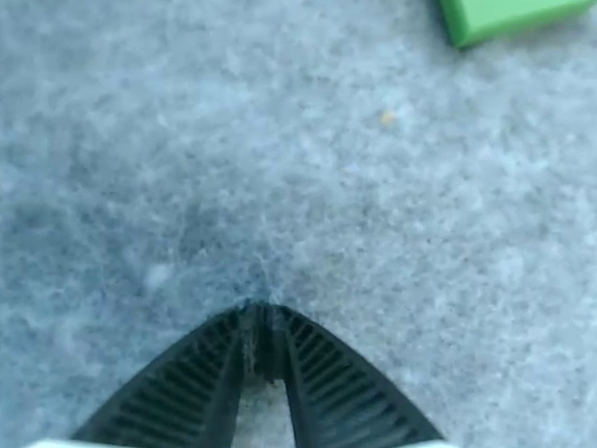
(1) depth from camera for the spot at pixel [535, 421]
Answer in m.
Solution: It's about 0.130m away.
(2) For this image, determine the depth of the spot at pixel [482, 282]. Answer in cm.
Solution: About 12.8cm from the camera.
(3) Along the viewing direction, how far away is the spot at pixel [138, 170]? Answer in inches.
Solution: 4.8in.
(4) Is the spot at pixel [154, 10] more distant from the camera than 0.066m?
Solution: Yes
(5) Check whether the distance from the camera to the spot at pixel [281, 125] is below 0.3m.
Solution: Yes
